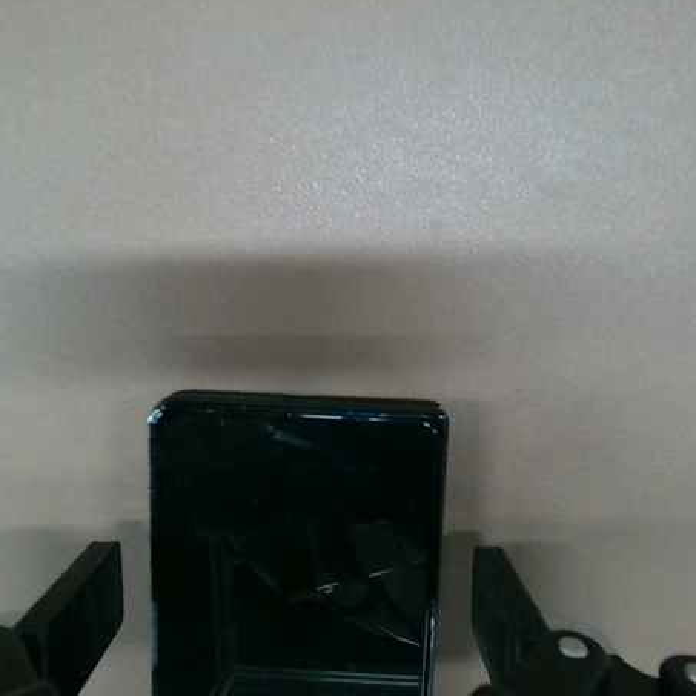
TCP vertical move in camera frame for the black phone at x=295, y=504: Up.
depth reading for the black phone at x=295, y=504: 141mm.
